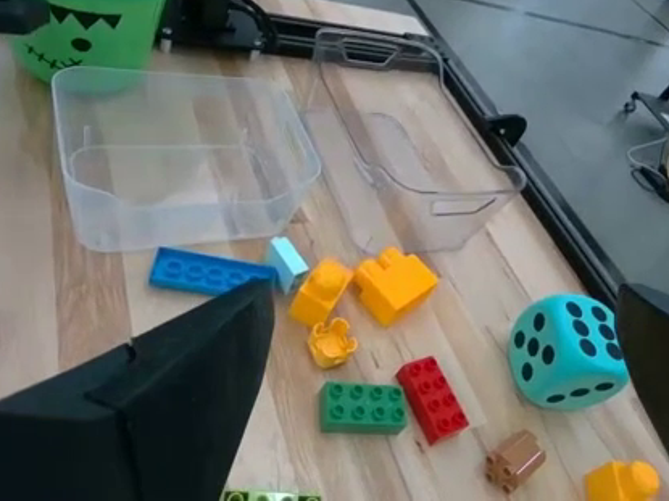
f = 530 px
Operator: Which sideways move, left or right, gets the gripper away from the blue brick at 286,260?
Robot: right
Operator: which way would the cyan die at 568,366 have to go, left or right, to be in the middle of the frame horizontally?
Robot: left
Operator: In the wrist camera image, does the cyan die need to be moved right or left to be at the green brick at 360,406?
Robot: left
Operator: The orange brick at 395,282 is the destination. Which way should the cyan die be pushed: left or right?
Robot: left
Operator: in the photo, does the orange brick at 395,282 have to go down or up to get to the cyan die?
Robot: down
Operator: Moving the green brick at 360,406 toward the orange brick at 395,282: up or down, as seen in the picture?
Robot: up
